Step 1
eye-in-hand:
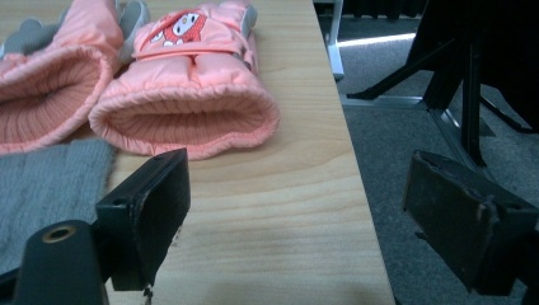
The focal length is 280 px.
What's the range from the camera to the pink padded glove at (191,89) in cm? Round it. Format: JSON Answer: {"value_cm": 14}
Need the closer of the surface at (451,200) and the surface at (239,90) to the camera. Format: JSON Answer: {"value": "surface at (451,200)"}
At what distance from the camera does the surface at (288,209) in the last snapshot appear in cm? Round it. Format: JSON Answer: {"value_cm": 14}
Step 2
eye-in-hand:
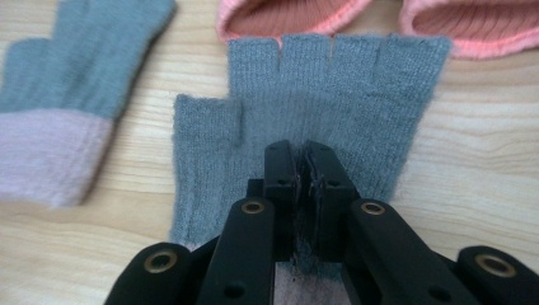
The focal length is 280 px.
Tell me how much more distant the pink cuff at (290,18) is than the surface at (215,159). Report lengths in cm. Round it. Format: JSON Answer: {"value_cm": 4}
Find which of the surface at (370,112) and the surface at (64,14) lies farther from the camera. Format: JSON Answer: {"value": "surface at (64,14)"}
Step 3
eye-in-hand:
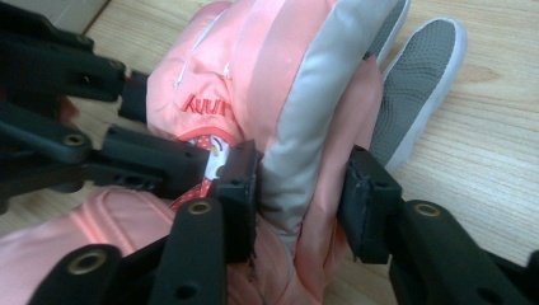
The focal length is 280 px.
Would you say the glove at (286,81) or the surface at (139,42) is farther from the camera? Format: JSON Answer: {"value": "surface at (139,42)"}
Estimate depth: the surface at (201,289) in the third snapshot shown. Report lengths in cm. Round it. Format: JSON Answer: {"value_cm": 5}
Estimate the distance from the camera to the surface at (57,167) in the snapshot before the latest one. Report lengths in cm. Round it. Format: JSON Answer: {"value_cm": 14}
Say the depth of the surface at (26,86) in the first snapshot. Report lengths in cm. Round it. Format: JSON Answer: {"value_cm": 15}
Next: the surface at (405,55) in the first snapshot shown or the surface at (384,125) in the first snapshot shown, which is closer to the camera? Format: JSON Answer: {"value": "surface at (384,125) in the first snapshot shown"}
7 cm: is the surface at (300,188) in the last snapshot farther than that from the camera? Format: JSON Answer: {"value": true}
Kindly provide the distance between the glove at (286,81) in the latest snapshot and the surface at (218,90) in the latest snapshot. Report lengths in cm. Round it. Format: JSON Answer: {"value_cm": 3}
